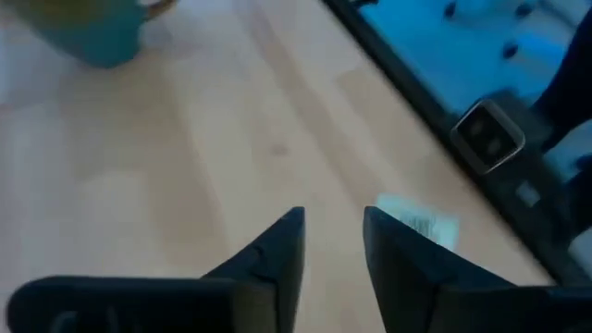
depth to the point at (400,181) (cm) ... 24
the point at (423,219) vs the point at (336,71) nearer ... point at (423,219)
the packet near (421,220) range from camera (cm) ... 22
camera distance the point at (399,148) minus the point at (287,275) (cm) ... 18
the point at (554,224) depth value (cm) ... 21
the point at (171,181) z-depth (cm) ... 24
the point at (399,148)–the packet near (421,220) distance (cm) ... 6
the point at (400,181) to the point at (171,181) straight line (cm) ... 18
